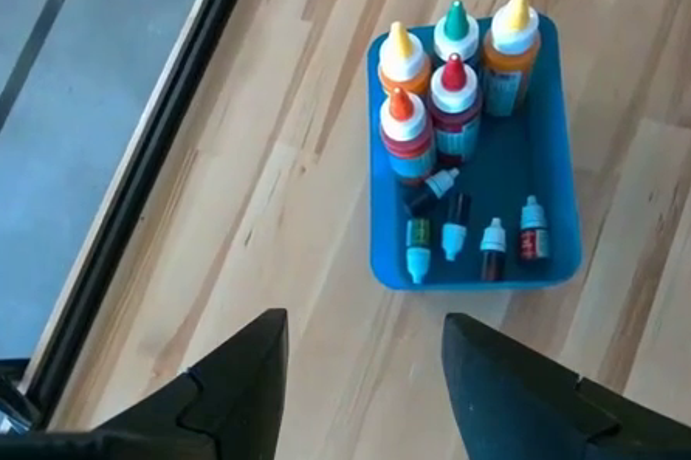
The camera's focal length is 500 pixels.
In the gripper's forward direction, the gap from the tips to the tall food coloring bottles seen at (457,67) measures 210 mm.
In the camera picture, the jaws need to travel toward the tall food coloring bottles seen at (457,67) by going up.
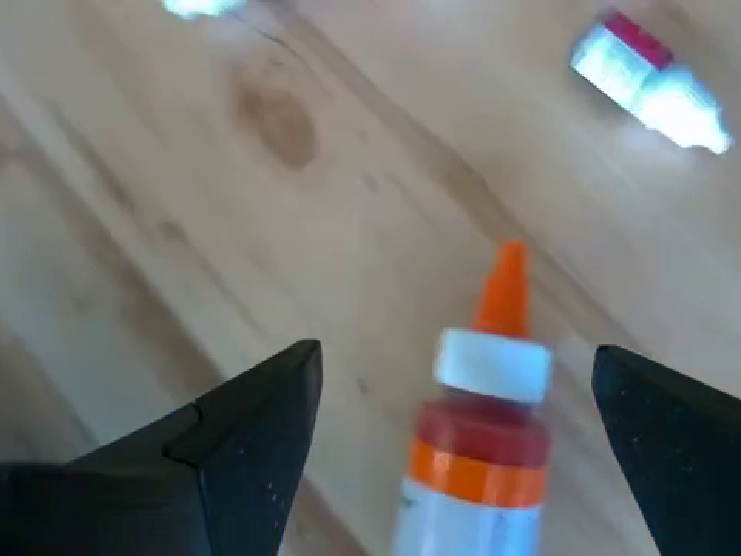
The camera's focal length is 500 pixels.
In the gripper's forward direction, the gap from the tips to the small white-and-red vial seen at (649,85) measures 48 mm.
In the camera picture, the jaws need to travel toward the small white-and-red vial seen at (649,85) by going up.
